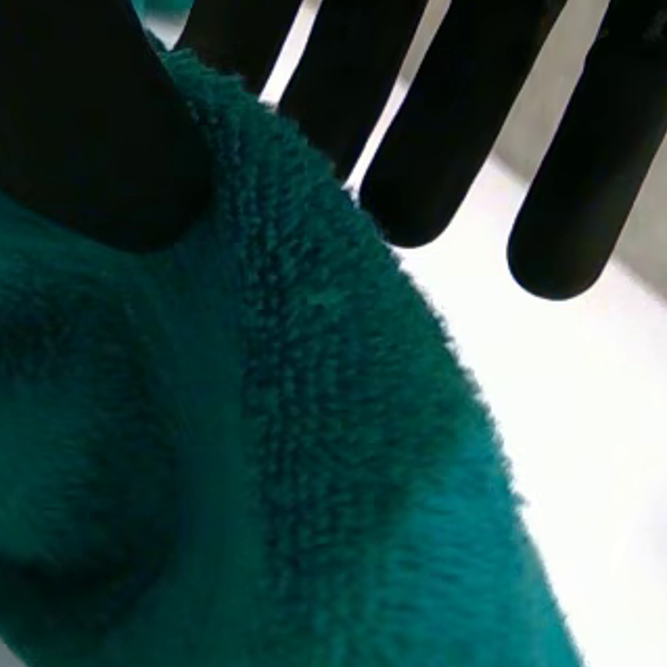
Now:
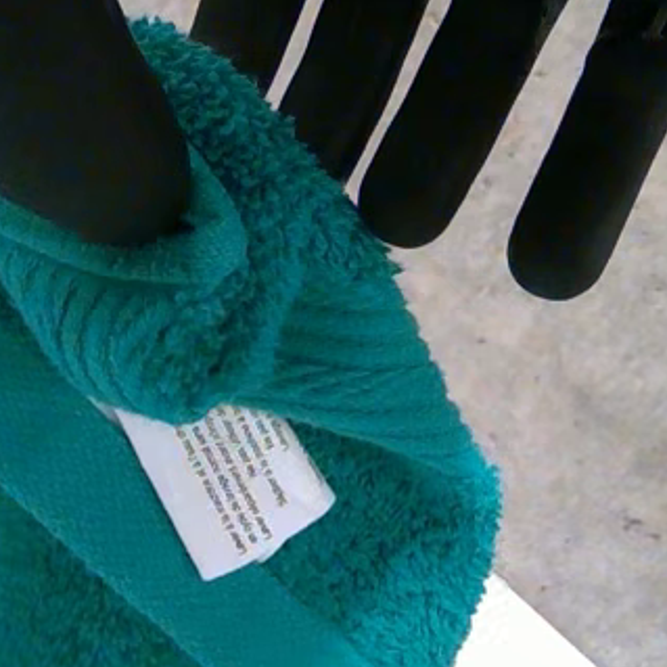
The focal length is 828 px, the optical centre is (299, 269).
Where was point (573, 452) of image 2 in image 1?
out of view
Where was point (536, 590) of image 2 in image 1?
out of view
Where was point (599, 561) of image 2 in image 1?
out of view
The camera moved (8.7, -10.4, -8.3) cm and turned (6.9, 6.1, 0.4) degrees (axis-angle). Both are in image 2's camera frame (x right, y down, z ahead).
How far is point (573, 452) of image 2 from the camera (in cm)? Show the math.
Match in image 1: out of view, so can't triangulate
Depth: about 62.6 cm
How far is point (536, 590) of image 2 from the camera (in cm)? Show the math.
Match in image 1: out of view, so can't triangulate
Depth: about 65.1 cm
